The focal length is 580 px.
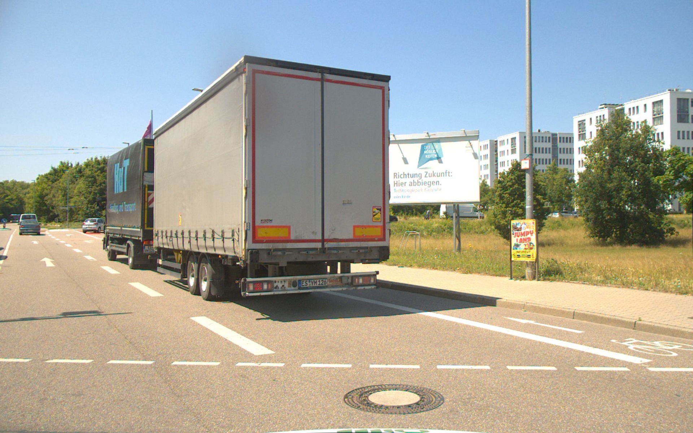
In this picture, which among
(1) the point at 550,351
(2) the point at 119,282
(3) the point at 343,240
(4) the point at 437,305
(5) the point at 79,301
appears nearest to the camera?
(1) the point at 550,351

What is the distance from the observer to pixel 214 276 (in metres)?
10.8

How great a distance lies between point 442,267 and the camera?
1567 cm

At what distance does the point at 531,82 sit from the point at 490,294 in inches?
186

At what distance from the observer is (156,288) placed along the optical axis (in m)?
13.4

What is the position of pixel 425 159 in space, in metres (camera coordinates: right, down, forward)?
(4.41, -3.07, 35.05)

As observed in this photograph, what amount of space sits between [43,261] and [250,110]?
17.4m

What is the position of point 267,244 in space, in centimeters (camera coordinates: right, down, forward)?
(-120, 42, 826)

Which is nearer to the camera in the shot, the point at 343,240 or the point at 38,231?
the point at 343,240

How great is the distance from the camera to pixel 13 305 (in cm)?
1064

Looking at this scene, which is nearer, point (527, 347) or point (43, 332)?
point (527, 347)

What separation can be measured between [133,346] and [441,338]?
383 centimetres

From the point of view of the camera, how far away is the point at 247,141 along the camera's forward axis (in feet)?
28.1

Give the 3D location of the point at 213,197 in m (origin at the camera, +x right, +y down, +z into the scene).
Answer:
(-2.39, -0.25, 10.05)

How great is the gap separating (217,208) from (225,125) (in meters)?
1.40

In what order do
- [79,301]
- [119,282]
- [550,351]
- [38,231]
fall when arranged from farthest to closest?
[38,231] > [119,282] > [79,301] > [550,351]

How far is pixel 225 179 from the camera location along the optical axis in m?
9.50

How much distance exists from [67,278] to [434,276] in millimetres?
9968

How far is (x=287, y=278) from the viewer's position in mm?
10637

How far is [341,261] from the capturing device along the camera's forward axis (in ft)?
29.2

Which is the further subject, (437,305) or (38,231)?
(38,231)

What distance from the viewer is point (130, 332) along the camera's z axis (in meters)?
8.00

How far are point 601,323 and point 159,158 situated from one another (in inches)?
426
